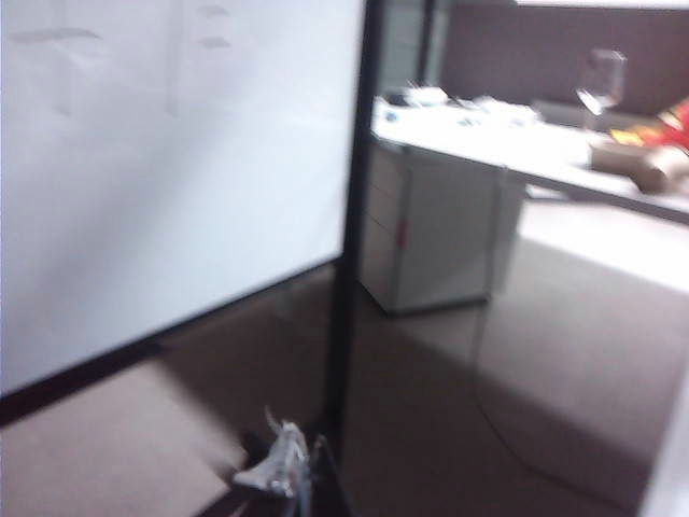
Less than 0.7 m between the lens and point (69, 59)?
Yep.
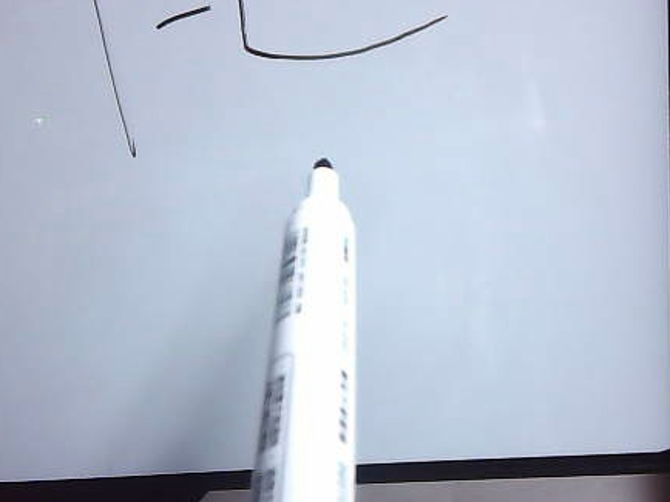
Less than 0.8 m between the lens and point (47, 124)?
Yep.
